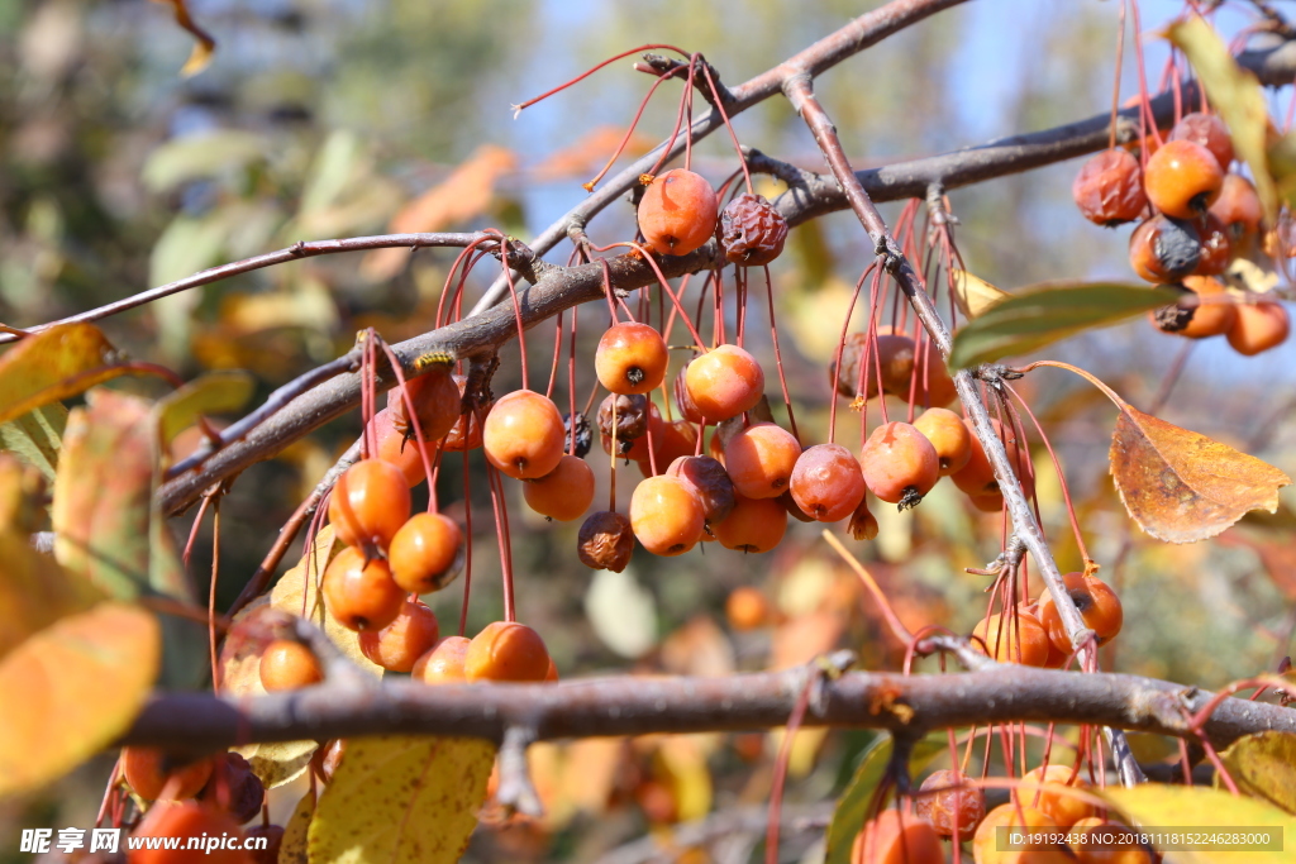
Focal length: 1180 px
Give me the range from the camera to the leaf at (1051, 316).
It's about 15.3 centimeters away.
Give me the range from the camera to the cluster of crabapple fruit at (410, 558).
It's about 17.1 centimeters away.
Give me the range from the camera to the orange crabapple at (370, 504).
It's about 17.3 centimeters away.
